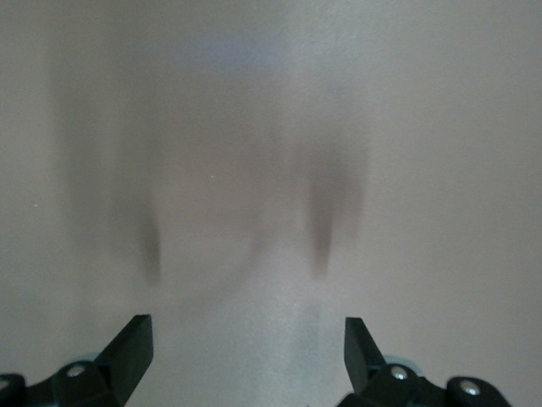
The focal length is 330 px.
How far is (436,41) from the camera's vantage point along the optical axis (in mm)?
163

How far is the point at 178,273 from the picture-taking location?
0.177 metres

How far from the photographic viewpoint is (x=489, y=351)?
0.198 metres

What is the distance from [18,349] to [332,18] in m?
0.242

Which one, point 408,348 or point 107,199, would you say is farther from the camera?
point 408,348

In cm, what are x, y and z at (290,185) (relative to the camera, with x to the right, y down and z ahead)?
(0.9, -1.0, 17.2)

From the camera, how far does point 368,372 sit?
0.113 m

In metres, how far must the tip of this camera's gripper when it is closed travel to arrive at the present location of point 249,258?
0.034

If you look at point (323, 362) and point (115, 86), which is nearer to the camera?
point (115, 86)

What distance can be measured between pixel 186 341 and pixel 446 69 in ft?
0.661

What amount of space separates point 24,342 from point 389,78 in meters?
0.241

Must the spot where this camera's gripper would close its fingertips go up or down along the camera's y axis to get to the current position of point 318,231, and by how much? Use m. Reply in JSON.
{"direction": "up", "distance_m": 0.045}

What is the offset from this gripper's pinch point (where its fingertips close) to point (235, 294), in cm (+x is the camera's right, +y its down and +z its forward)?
(-1.0, -1.0, 1.7)

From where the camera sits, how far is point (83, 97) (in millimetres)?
158

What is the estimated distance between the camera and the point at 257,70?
6.32 inches

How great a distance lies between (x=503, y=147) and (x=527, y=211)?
0.132ft

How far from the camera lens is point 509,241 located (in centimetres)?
18.5

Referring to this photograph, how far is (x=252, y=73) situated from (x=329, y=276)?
4.52 inches

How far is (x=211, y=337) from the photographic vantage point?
185mm

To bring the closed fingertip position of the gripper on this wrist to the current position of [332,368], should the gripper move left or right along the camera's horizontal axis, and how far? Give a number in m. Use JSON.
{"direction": "right", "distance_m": 0.046}

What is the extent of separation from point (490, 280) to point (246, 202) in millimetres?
149

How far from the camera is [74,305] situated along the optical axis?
6.96 inches

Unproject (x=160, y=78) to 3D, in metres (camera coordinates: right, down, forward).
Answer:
(-0.055, -0.062, 0.159)

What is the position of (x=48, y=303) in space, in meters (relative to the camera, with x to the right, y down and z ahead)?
(-0.122, 0.053, 0.176)

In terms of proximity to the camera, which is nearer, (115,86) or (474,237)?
(115,86)
